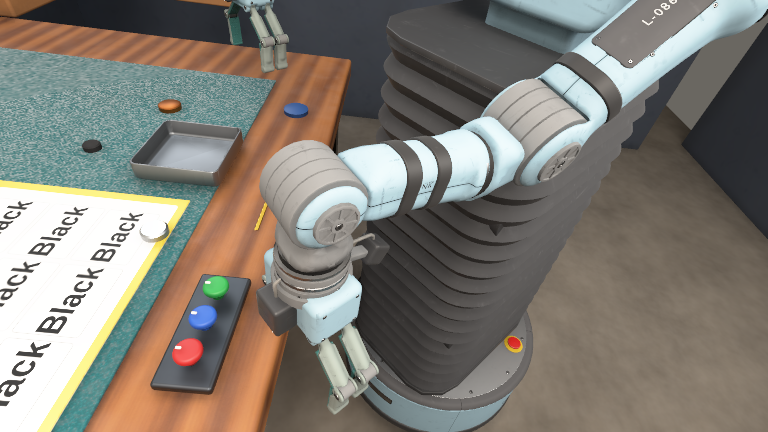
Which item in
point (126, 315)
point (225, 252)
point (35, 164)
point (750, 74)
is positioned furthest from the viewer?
point (750, 74)

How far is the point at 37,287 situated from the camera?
1.503ft

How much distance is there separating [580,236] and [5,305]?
1819 millimetres

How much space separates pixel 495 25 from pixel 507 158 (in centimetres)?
33.0

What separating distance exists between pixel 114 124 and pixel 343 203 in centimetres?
64.9

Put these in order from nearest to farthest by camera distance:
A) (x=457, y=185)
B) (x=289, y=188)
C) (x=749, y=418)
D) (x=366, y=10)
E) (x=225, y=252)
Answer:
(x=289, y=188)
(x=457, y=185)
(x=225, y=252)
(x=749, y=418)
(x=366, y=10)

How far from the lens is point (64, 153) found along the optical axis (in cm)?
63.9

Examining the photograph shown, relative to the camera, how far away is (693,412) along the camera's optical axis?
4.005 feet

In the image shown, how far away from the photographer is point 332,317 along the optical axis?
336 millimetres

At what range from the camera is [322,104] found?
851 mm

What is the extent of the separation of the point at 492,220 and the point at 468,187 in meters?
0.21

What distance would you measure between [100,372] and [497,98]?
1.555 feet

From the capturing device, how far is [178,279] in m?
0.49

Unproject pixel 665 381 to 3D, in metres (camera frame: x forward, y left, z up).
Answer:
(1.287, -0.894, -0.526)

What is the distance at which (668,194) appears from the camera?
2.06 metres

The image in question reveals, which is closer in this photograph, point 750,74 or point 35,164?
point 35,164

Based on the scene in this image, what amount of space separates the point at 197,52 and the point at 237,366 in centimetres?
82.9

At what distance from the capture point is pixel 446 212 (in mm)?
605

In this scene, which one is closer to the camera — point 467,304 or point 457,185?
point 457,185

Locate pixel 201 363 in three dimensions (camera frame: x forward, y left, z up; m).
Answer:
(0.410, 0.185, -0.149)

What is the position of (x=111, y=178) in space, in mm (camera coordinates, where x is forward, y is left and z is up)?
(608, 409, 56)

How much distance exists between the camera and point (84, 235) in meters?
0.52
